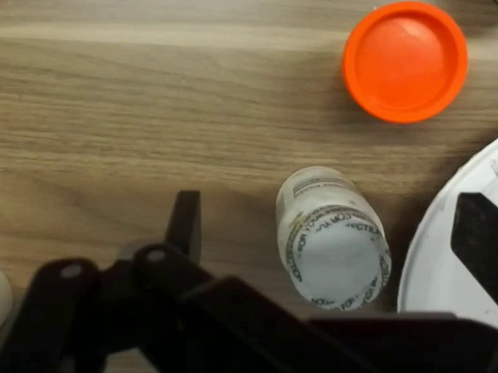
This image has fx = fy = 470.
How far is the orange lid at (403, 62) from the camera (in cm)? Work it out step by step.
Actual size ~ 5.1 cm
Endpoints: (343, 62), (467, 62)
Apparent size = 467 - 343 = 124 px
Depth = focal length * actual size / apparent size = 470 * 5.1 / 124 = 19.3 cm
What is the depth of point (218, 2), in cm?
25.3
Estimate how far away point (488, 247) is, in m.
0.137
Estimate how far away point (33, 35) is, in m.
0.262
